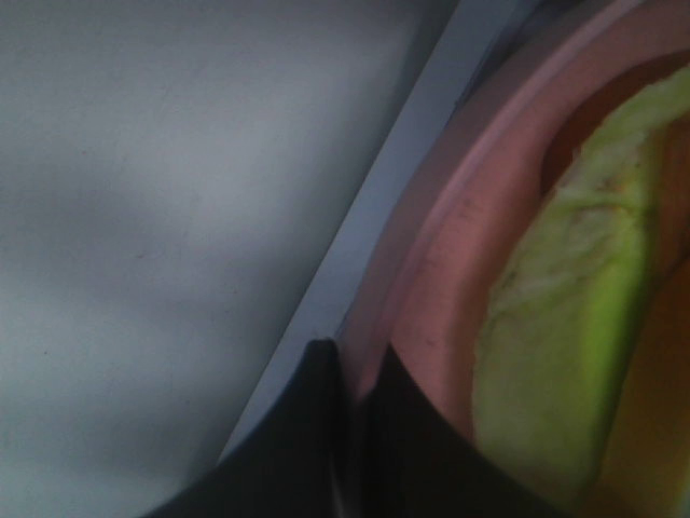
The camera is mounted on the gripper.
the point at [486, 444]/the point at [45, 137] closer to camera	The point at [486, 444]
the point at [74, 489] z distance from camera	20 centimetres
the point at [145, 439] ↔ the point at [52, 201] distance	10 centimetres
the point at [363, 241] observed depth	18 centimetres
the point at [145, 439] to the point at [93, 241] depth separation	3 centimetres
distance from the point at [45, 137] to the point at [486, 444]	15 centimetres
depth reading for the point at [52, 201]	17 centimetres
